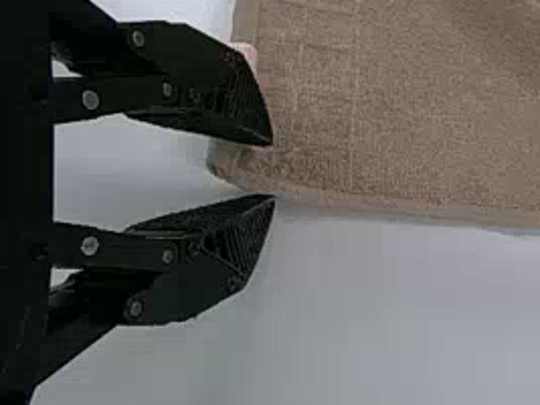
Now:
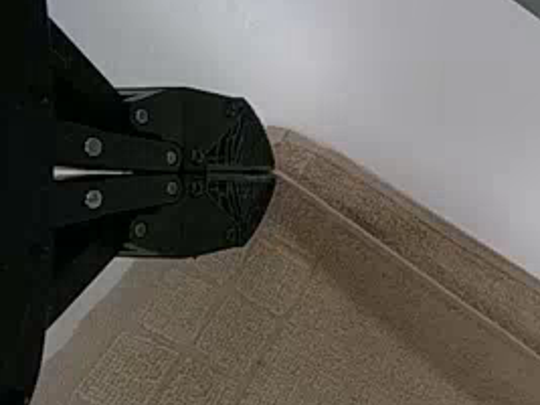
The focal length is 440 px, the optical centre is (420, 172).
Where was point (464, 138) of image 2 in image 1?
out of view
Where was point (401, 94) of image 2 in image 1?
out of view
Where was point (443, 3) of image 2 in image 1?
out of view
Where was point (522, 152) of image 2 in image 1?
out of view
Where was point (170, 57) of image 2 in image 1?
out of view
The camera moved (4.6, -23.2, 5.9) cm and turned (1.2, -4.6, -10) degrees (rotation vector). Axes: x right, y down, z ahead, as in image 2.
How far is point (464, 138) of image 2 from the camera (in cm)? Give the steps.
Match in image 1: out of view, so can't triangulate
Depth ≈ 31.2 cm
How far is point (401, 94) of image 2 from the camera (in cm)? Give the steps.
Match in image 1: out of view, so can't triangulate
Depth ≈ 30.8 cm
